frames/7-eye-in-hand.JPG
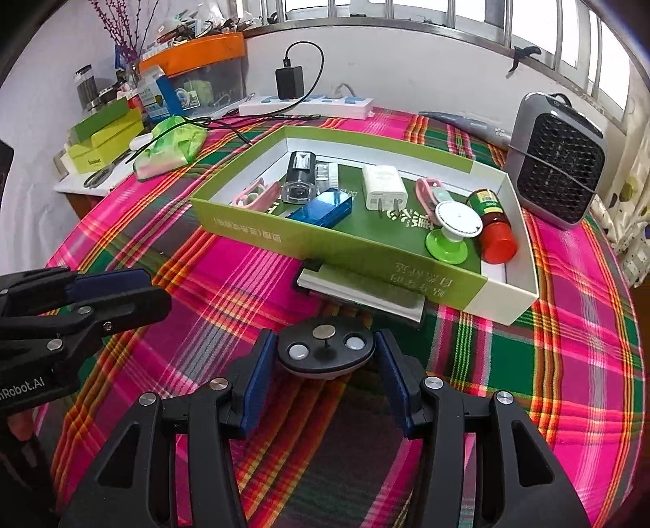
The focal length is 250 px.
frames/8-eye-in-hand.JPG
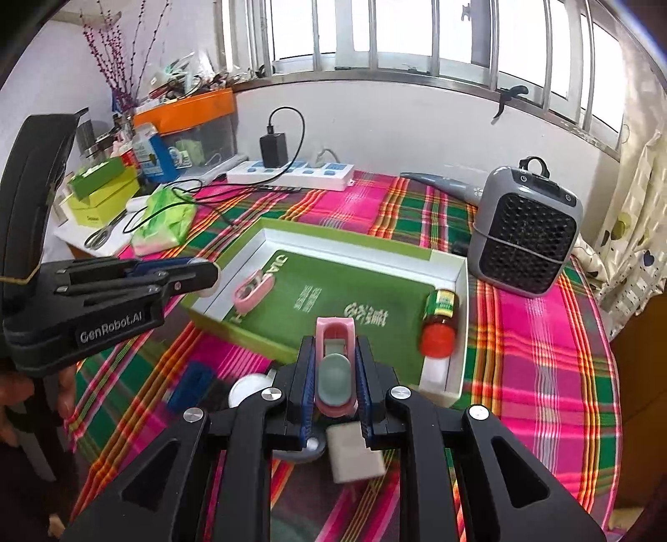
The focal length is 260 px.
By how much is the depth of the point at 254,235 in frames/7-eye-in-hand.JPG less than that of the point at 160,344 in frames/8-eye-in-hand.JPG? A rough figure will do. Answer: 5 cm
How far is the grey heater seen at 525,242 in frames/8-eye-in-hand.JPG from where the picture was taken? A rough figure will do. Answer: approx. 20 cm
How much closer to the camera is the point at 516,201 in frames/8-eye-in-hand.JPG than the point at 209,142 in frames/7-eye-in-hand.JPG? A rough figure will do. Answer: 14 cm
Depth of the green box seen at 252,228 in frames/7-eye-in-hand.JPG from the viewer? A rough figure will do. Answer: approx. 16 cm
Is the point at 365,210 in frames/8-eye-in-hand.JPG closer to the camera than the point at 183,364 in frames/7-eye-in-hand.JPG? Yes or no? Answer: no
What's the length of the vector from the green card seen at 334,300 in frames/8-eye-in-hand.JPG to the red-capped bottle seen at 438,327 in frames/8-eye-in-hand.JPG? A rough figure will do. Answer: approx. 10 cm
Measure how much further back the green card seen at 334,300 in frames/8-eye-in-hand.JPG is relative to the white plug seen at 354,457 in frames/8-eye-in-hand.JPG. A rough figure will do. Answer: approx. 11 cm
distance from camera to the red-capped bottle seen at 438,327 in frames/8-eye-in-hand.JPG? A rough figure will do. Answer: approx. 18 cm
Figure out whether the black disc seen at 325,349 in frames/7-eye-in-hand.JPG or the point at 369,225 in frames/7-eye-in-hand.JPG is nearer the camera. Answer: the black disc seen at 325,349 in frames/7-eye-in-hand.JPG
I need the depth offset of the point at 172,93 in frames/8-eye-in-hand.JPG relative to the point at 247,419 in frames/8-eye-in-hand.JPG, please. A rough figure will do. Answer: approx. 36 cm
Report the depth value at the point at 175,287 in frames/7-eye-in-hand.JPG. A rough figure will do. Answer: approx. 16 cm
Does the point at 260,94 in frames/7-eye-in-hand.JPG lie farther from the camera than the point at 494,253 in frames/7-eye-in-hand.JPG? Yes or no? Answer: yes
